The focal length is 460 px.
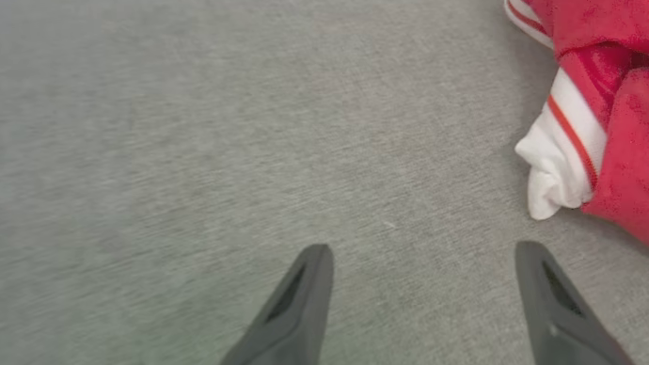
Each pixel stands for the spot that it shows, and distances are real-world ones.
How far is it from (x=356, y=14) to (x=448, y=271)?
148mm

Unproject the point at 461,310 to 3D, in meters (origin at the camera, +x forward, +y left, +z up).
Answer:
(0.158, -0.048, -0.046)

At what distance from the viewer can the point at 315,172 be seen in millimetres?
188

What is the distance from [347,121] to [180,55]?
8.3 cm

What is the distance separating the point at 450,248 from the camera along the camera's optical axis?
171 millimetres

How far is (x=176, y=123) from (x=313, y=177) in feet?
0.20

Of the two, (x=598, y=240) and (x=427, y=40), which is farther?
(x=427, y=40)

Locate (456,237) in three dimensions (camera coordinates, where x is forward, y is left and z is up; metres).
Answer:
(0.173, -0.050, -0.022)

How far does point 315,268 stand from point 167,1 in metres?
0.20

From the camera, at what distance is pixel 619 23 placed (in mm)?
169

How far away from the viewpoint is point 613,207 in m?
0.15

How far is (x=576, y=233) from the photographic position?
0.17m

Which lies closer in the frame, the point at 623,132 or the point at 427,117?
the point at 623,132

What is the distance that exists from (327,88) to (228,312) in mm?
105

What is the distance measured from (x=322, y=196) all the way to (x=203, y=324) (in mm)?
59

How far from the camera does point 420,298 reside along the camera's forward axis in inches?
6.33

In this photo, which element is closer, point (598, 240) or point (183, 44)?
point (598, 240)

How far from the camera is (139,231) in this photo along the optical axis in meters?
0.18

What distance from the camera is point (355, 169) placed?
0.19 meters

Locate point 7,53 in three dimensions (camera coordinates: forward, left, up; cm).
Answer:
(22.9, 13.5, 5.6)

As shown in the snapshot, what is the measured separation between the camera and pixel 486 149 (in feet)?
0.64
